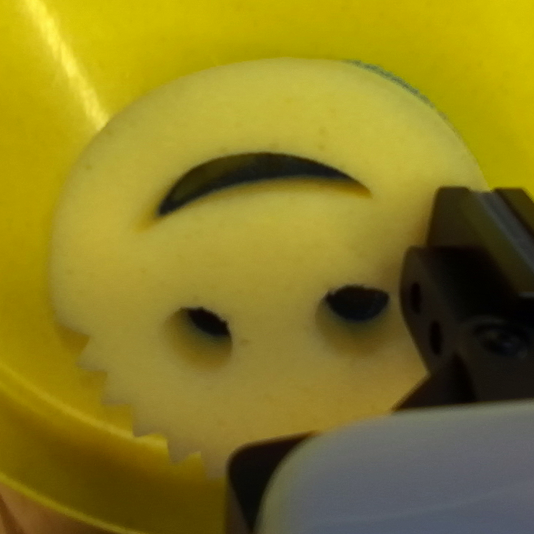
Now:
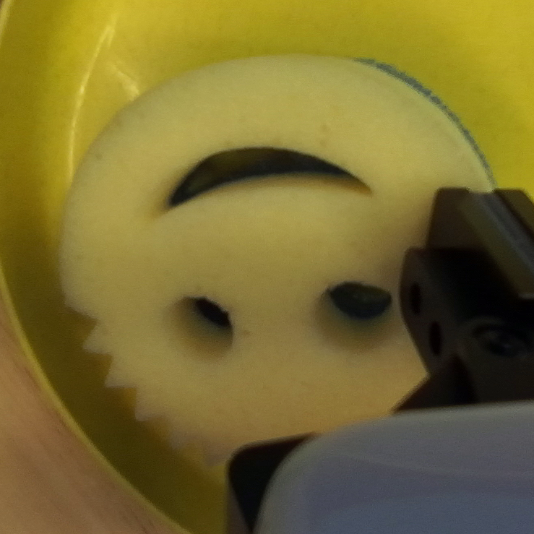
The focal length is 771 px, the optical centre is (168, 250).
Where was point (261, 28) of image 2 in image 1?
out of view
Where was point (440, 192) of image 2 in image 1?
on the gripper
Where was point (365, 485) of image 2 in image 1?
on the gripper
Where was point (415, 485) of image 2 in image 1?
on the gripper
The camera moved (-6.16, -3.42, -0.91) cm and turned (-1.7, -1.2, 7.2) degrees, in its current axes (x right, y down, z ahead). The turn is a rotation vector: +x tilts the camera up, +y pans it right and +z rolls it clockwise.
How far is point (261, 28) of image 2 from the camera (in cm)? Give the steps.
Same point in image 1: out of view, so can't triangulate
Estimated depth ~ 20.0 cm
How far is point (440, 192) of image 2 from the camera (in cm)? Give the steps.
Same point in image 1: it moves with the camera, so can't triangulate
Estimated depth ~ 15.0 cm
